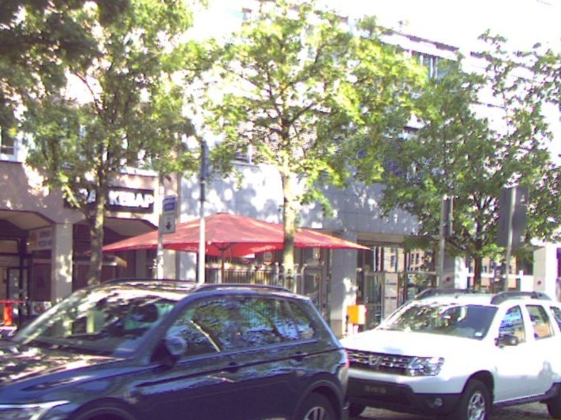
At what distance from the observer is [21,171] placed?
2043cm

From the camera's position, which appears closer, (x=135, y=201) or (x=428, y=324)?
(x=428, y=324)

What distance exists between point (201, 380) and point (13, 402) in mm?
1567

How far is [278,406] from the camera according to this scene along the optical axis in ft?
21.6

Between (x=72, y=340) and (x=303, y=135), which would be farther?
(x=303, y=135)

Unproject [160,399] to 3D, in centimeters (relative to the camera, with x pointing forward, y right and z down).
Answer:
(541, -83, 128)

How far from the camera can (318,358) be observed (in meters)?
7.16

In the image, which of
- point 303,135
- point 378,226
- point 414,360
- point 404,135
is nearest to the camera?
point 414,360

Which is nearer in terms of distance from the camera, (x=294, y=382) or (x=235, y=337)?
(x=235, y=337)

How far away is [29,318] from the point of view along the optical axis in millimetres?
6460

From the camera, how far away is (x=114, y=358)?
206 inches

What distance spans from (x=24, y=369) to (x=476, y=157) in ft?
69.7

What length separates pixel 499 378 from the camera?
9.78 m

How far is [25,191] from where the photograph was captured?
20.5 metres

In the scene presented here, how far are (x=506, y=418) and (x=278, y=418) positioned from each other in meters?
5.21

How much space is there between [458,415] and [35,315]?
508 cm

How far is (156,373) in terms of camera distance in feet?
17.8

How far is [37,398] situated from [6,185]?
16.6 meters

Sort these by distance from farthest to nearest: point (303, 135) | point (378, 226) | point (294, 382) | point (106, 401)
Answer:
point (378, 226) → point (303, 135) → point (294, 382) → point (106, 401)

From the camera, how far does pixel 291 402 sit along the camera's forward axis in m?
6.66

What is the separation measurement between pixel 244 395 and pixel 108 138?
10.3m

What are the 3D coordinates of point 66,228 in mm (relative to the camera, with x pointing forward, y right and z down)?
(21239, -5892, 444)

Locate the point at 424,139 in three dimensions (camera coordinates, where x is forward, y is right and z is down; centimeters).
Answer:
(2700, 436, -209)
